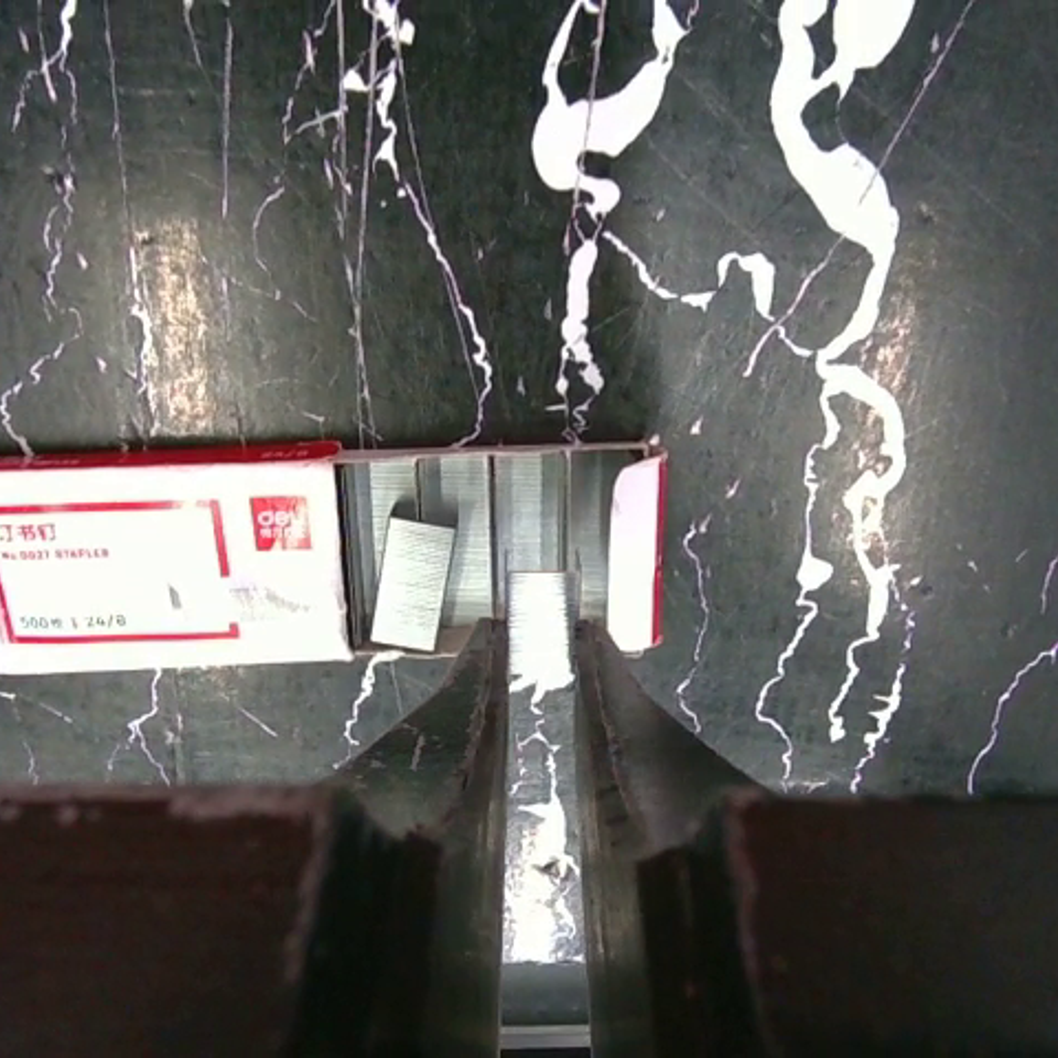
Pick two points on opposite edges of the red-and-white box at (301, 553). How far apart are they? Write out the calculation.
True size ≈ 4.0 cm
Opposite edges: (297, 444), (305, 660)
Size in pixels = √((305 - 297)² + (660 - 444)²) = 216 px
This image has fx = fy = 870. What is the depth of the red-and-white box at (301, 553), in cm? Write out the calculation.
Depth = focal length × true size / size in pixels = 870 × 4.0 / 216 = 16.1 cm
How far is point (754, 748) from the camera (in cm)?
18.7
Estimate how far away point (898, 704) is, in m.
0.185
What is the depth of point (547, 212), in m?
0.147
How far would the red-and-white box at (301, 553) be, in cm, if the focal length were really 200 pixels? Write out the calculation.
Depth = focal length × true size / size in pixels = 200 × 4.0 / 216 = 3.7 cm
